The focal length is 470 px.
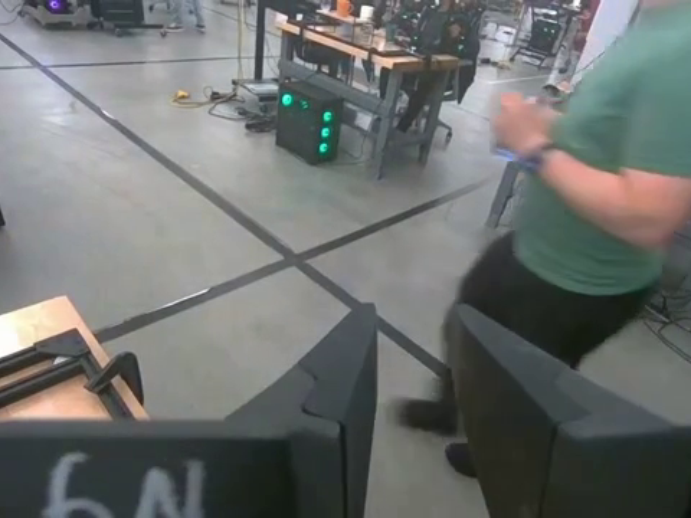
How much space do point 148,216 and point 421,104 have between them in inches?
84.95

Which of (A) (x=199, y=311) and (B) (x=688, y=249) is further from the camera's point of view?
(B) (x=688, y=249)

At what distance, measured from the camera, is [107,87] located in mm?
4520

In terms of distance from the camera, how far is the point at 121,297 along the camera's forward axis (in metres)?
2.17

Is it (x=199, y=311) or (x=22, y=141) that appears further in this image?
(x=22, y=141)

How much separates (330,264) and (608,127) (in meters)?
1.91

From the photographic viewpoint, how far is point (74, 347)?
0.73 metres

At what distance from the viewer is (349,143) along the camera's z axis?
13.020ft

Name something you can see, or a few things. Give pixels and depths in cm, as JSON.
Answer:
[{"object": "person", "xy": [637, 158], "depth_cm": 78.4}]

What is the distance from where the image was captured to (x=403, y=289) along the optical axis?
2519 millimetres

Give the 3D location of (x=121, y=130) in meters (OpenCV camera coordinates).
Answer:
(-1.769, -1.020, 3.732)

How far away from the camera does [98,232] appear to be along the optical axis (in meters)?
2.56

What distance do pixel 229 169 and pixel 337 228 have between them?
103.8 centimetres

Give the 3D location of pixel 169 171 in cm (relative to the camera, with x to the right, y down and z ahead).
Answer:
(-121.5, -60.2, 325.6)

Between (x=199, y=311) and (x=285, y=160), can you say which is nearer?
(x=199, y=311)

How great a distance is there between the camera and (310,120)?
3.59 m

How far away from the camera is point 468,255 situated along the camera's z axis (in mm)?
2913

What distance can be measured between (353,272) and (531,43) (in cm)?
432.0
